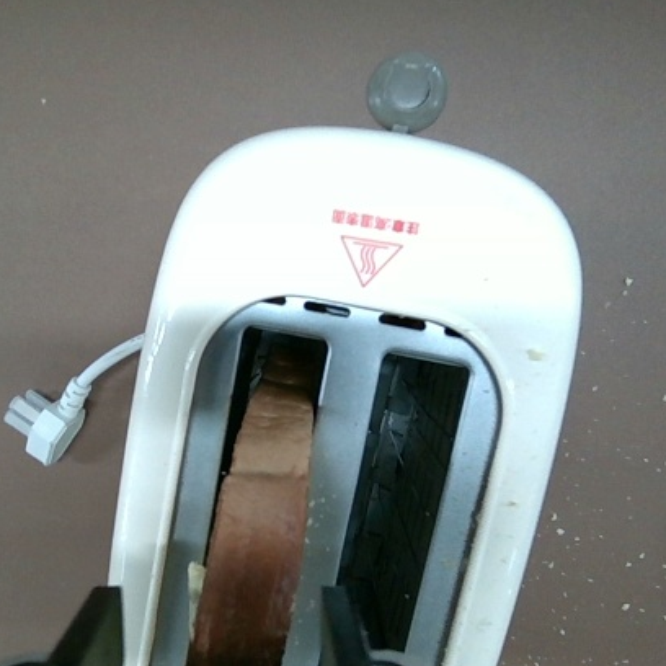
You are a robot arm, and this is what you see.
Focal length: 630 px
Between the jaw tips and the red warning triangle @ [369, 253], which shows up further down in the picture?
the jaw tips

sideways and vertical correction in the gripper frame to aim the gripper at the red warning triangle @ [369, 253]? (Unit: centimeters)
right 4.0 centimeters / up 9.6 centimeters

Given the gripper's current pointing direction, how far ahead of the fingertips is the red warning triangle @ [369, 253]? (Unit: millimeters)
18 millimeters

